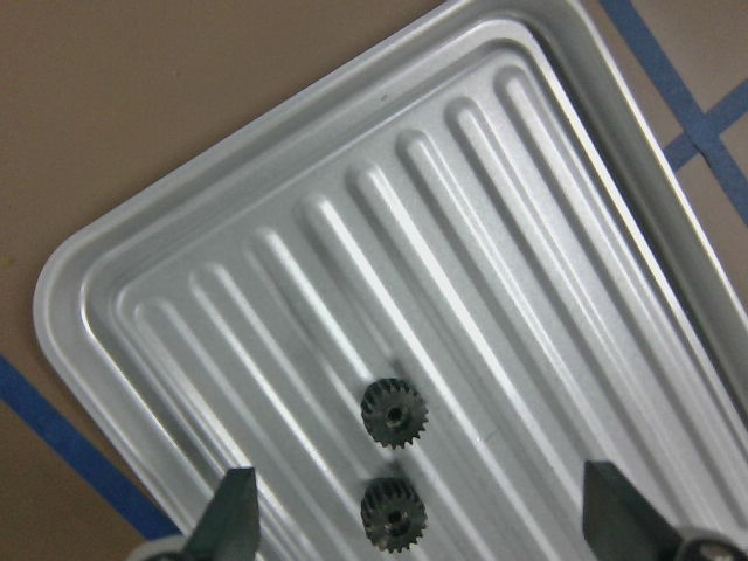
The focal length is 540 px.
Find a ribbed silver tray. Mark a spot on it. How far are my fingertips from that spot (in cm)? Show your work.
Where the fingertips would meet: pixel (416, 476), depth ≈ 16.0 cm
Ribbed silver tray: pixel (422, 222), depth ≈ 18.4 cm
Forward = object depth - fingertip depth = 18.4 - 16.0 = 2.4 cm
Right of the fingertips ≈ 0.4 cm
Down from the fingertips ≈ -7.7 cm
Distance = √(forward² + right² + down²) = √(2.4² + 0.4² + (-7.7)²) = 8.1 cm
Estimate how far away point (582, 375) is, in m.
0.198
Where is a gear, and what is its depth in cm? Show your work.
Position in the image: (393, 409)
Edge pixels: (368, 387), (417, 436)
Span in the image = √((417 - 368)² + (436 - 387)²) = 69 px
Physical span ≈ 2.2 cm
Distance from the camera = focal length · physical span / span in the image = 540 · 2.2 / 69 = 17.2 cm
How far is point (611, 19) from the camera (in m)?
0.188
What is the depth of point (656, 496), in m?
0.207
